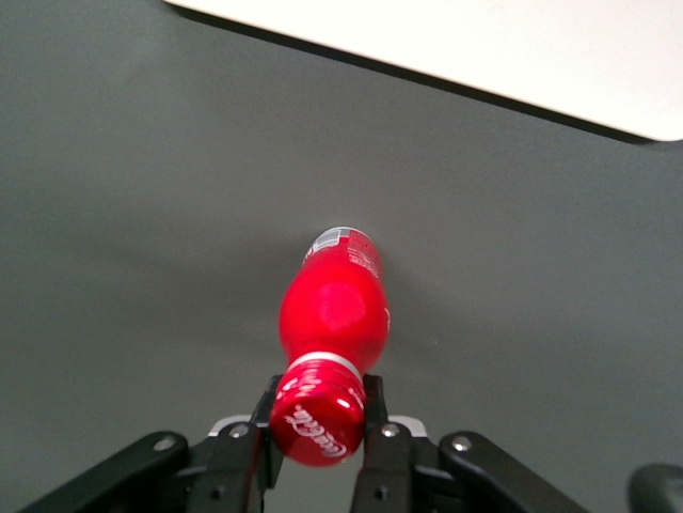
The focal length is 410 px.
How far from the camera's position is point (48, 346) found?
32.0 centimetres

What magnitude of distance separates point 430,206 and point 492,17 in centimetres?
12.4

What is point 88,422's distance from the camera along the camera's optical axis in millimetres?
336

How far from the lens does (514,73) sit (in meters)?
0.263

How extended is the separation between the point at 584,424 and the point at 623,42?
27.8cm

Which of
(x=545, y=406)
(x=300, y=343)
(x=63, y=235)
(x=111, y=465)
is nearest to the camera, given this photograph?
(x=111, y=465)

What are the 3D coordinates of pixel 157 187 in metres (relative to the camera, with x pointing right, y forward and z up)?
(-0.133, 0.288, 0.049)

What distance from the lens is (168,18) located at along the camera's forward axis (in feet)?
0.858

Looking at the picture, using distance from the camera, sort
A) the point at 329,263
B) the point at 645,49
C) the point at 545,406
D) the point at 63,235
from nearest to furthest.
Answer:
1. the point at 329,263
2. the point at 645,49
3. the point at 63,235
4. the point at 545,406

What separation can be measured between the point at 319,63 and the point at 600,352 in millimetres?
292

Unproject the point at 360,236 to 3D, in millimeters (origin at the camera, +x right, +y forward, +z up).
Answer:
(9, 279, 14)

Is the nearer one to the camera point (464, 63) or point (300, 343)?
point (300, 343)

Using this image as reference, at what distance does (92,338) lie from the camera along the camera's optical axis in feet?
1.040

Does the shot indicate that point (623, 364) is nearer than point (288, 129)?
No

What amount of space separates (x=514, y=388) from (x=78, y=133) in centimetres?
36.9

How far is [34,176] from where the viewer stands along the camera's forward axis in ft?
0.945

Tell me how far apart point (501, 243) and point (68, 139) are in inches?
12.19

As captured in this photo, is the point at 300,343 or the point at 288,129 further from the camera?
the point at 288,129

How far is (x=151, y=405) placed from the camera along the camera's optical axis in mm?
330

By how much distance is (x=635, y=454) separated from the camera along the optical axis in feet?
1.085

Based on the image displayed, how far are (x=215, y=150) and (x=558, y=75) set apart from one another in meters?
0.232

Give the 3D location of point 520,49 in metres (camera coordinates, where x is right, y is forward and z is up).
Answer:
(0.111, 0.260, 0.132)

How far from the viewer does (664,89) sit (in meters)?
0.263
